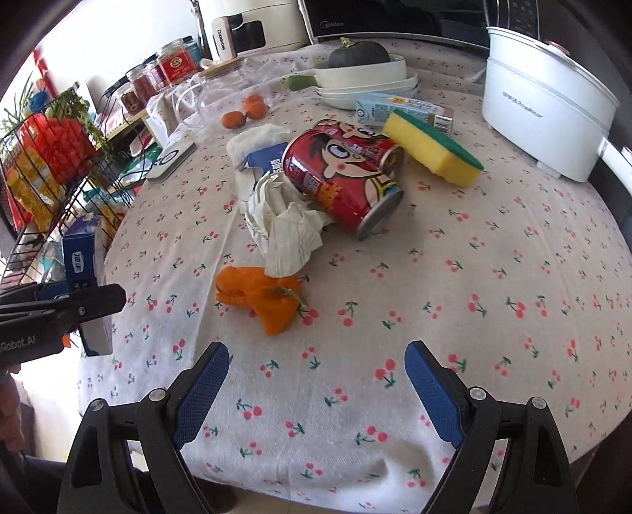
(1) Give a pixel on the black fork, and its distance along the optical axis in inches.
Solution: not in the image
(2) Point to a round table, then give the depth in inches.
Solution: [454, 276], 5.6 inches
